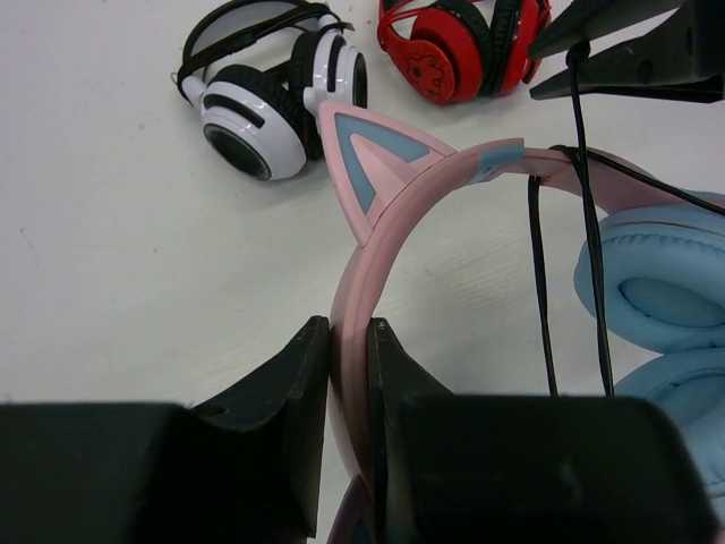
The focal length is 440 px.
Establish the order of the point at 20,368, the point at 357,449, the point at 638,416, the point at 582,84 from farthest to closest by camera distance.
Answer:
the point at 20,368 → the point at 582,84 → the point at 357,449 → the point at 638,416

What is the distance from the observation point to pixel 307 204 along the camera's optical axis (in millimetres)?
409

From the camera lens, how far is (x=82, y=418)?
34 mm

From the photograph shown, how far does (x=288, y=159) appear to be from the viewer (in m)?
0.357

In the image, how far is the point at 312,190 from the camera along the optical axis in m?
0.413

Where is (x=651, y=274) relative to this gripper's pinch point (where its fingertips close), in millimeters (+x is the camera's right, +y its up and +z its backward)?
(125, 18, -32)

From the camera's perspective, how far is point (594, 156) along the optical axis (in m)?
0.176

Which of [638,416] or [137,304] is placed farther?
[137,304]

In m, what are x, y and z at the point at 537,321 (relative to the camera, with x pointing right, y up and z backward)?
(0.150, -0.038, -0.385)

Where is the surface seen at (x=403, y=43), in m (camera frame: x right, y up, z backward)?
(0.035, 0.211, -0.396)

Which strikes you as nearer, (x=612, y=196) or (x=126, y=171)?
(x=612, y=196)

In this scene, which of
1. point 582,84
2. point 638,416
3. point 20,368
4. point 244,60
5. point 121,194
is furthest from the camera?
point 244,60

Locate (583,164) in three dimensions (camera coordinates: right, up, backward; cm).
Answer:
(8.7, 4.5, -17.5)

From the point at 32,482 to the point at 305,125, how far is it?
0.340 meters

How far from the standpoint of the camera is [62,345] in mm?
367

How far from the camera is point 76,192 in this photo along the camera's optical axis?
40.6 cm

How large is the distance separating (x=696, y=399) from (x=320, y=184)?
12.75 inches

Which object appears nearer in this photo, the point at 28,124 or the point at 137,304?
the point at 137,304

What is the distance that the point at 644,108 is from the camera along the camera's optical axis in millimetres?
450

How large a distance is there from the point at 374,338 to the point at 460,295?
28.3cm

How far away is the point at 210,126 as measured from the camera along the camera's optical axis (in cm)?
34.7

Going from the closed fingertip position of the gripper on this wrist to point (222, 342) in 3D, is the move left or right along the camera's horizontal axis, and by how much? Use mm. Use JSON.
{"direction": "left", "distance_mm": 114}

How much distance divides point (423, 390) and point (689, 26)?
4.94 inches

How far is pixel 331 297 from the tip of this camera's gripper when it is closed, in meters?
0.237

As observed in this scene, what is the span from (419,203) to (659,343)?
13.8 cm

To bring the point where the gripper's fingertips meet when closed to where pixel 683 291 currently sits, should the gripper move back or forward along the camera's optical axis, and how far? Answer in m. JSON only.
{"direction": "forward", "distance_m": 0.032}

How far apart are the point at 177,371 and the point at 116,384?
0.165 ft
